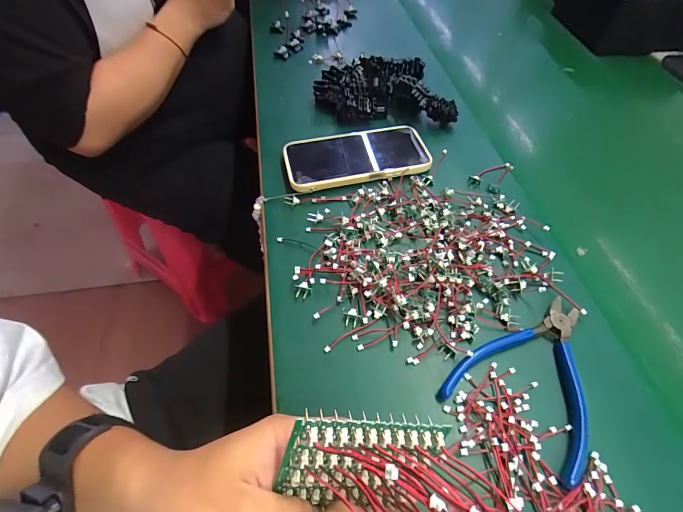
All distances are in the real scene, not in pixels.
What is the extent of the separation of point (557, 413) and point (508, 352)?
0.178ft

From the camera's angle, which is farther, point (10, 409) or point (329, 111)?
point (329, 111)

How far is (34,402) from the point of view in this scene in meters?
0.270

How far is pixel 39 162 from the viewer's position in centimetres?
136.2

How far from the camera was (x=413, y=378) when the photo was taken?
29.7 centimetres

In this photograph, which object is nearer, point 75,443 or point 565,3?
point 75,443

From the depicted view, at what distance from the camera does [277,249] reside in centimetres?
36.2

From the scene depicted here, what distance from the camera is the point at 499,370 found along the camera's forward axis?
11.47 inches

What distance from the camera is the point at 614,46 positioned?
2.229ft

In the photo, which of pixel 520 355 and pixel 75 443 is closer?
pixel 75 443

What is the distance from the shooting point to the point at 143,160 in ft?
2.021

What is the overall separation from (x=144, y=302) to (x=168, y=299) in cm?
7.5

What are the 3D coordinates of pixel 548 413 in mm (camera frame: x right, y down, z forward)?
(159, 121, 272)

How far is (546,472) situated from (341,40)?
2.384 ft

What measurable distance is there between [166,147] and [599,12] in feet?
2.689

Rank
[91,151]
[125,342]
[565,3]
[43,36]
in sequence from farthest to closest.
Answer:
[125,342]
[565,3]
[91,151]
[43,36]

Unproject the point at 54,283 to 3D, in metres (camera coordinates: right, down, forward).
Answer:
(-1.013, 0.098, 1.255)

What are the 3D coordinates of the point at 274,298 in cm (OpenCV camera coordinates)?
(-6.2, 4.0, 33.3)

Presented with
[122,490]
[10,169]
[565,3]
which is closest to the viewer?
[122,490]

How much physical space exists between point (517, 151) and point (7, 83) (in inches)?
35.88

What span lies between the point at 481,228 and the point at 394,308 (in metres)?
0.135

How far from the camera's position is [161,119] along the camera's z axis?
61.3 cm

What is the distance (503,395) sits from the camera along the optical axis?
0.279m
